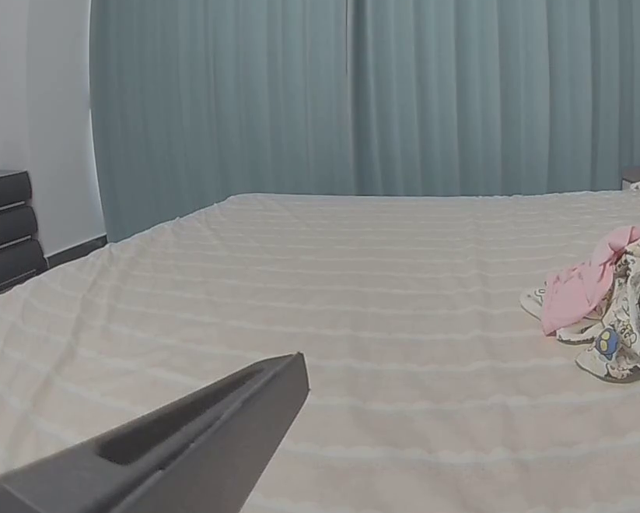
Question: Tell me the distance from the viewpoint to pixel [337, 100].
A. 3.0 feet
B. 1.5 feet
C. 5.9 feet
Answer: C

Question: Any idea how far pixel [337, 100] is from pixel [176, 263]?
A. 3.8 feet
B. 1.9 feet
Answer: A

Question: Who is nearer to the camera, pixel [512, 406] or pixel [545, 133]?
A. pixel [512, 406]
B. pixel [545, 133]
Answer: A

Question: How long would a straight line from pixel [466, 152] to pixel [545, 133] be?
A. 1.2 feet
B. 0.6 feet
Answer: A

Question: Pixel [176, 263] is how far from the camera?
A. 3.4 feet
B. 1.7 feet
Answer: A

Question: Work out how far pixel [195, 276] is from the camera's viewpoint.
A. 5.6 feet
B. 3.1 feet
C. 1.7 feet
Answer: B

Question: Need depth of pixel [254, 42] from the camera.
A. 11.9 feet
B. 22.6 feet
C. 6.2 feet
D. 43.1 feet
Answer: C

